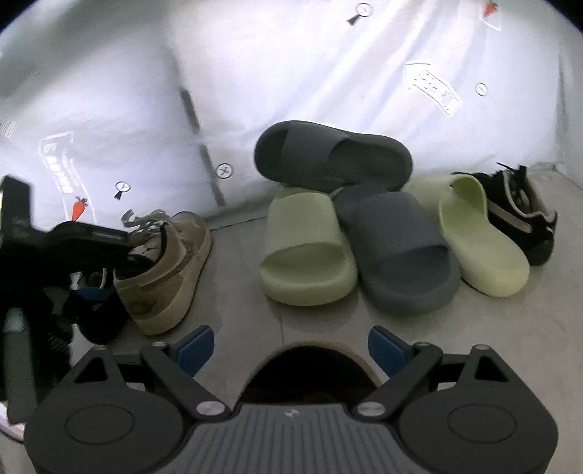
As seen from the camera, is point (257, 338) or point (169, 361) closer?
point (169, 361)

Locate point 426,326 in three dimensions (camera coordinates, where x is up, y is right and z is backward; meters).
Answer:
(-0.063, 0.134, -0.244)

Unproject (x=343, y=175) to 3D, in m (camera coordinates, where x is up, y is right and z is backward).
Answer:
(0.136, 0.079, -0.404)

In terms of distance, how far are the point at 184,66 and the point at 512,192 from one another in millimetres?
502

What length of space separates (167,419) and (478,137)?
61.8 centimetres

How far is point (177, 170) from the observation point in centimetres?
41.9

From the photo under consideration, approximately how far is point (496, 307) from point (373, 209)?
0.180 m

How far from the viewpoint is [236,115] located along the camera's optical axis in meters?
0.384

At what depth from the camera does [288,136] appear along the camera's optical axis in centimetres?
39.7

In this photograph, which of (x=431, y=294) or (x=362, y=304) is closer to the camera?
(x=431, y=294)

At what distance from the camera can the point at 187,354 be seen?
0.103 metres

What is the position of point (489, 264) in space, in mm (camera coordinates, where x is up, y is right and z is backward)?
(-1, 220, -245)

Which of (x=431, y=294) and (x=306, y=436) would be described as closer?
(x=306, y=436)

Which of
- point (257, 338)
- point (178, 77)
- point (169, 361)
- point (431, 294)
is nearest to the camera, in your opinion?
point (169, 361)

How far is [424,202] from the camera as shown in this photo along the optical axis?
326 millimetres

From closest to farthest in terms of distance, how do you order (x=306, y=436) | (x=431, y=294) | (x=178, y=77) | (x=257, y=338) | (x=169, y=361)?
(x=306, y=436) → (x=169, y=361) → (x=431, y=294) → (x=257, y=338) → (x=178, y=77)

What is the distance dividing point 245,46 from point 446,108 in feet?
1.202

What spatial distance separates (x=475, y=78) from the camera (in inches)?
13.32

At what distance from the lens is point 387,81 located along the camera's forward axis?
36.0 centimetres

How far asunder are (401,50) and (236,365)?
51.5cm

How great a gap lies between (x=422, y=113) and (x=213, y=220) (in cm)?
43.2

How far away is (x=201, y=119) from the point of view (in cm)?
37.4

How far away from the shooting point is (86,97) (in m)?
0.291
